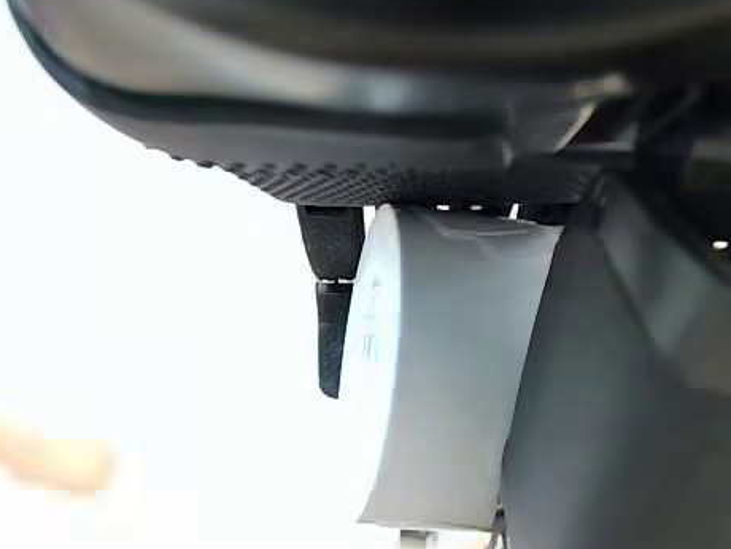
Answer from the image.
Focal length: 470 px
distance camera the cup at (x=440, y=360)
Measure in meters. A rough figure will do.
0.07 meters
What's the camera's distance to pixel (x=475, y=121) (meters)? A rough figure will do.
0.05 meters
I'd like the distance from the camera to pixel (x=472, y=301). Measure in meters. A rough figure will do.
0.08 meters
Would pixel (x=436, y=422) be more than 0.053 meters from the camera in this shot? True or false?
True
